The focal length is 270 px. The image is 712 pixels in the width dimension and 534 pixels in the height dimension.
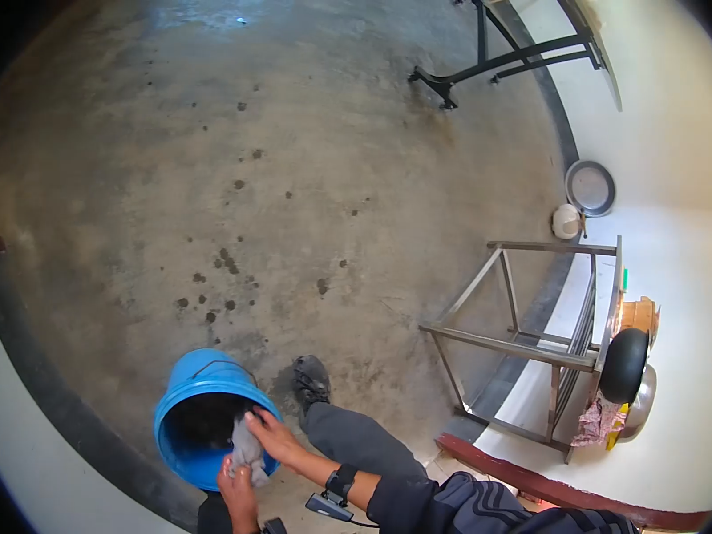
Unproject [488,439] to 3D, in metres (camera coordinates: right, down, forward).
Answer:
(0.595, 0.777, 0.947)

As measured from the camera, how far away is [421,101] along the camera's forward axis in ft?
3.137

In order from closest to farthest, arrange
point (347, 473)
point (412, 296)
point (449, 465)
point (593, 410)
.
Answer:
point (347, 473)
point (593, 410)
point (412, 296)
point (449, 465)

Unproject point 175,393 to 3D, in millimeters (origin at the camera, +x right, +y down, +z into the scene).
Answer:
(-307, 207, 349)

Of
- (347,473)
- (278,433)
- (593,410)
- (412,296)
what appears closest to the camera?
(347,473)

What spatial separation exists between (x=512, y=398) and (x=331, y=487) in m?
1.179

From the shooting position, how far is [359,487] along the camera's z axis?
0.942 feet

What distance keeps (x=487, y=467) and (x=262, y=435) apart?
1.044m

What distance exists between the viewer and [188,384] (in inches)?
14.42

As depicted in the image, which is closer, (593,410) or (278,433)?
(278,433)

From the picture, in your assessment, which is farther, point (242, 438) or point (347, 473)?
point (242, 438)

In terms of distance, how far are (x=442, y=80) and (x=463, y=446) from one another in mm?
1575

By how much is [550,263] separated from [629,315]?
1.167 meters

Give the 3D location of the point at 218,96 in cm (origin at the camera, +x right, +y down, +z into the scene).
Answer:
(-37.5, -46.3, 56.5)

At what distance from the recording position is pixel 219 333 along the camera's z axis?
60.8 centimetres

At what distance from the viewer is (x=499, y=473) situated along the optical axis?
2.542 feet

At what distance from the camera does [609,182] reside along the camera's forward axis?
1.840 metres

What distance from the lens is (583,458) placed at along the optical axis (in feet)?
1.941

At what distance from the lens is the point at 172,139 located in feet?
1.707

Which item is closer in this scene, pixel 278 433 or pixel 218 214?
pixel 278 433

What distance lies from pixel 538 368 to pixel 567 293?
66.2cm

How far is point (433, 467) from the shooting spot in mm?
1136

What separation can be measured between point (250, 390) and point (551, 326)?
1590 millimetres
